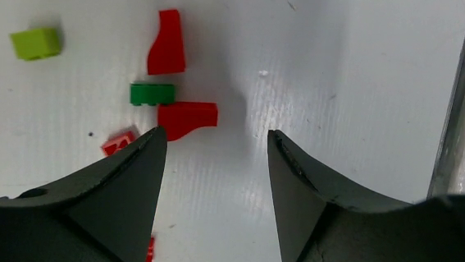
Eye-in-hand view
Q1. Would a gripper nudging the dark green brick at pixel (152, 93) straight to the image's closest side edge push it left or right?
A1. Left.

Q2. Moving the dark green brick at pixel (152, 93) away from the photo's centre by pulling: which side is the puller on, left or right?
A2. Left.

